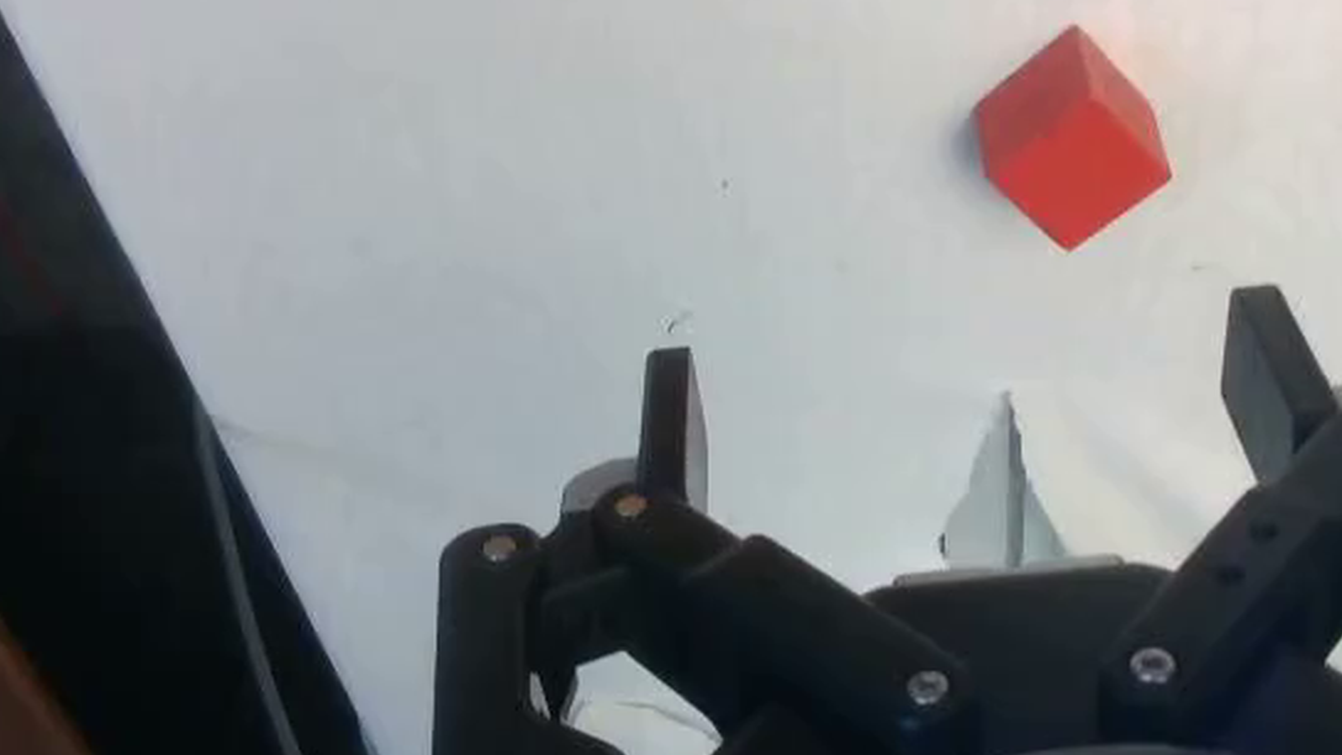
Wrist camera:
viewer distance to the red cube at <1071, 139> = 0.534m.
the red cube at <1071, 139>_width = 0.066m.
